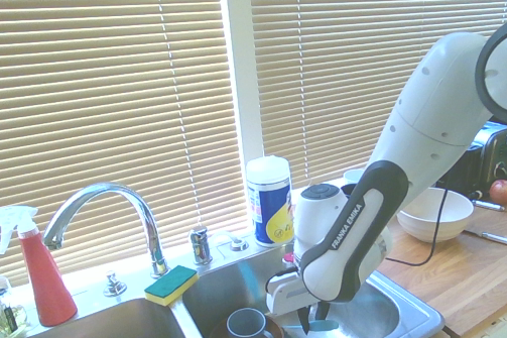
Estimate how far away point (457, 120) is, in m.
0.46
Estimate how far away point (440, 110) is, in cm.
45.7
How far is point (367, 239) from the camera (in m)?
0.53
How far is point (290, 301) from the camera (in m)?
0.76
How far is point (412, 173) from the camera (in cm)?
49.5
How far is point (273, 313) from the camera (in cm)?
75.4
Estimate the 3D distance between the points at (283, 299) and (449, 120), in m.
0.45
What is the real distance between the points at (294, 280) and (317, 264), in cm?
17.3
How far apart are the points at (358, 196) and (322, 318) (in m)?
0.41
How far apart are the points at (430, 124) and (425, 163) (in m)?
0.05
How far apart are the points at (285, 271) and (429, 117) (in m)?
0.40
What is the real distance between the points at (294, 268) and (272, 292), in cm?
5.9
